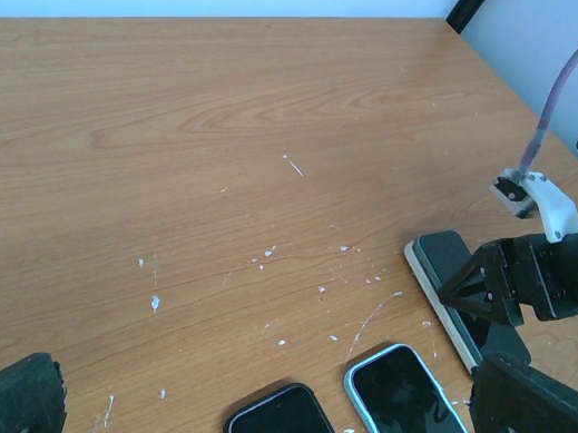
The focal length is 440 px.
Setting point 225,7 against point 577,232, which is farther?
point 225,7

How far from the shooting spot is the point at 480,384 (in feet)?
0.304

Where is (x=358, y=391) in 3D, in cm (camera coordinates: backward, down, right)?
(-34.9, 14.0, 5.5)

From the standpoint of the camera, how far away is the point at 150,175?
0.413 metres

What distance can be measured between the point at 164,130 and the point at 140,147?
36mm

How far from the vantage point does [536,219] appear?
57.4 centimetres

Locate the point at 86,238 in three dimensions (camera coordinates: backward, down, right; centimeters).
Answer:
(-35.4, 1.9, -17.0)

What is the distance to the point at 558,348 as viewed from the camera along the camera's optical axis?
1.514 feet

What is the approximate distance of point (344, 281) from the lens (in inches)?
16.51

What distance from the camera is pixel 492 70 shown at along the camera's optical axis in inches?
30.73

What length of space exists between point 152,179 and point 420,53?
0.527 m

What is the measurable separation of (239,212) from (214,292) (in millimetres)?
91

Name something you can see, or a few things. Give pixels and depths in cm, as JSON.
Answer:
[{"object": "phone case", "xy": [431, 293], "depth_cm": 42.9}]

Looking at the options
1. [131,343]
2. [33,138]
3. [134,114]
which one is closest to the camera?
[131,343]

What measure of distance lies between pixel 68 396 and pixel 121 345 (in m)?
0.049

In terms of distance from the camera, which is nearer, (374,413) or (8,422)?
(8,422)

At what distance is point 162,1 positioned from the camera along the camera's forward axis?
0.557m

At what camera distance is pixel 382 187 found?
513 mm
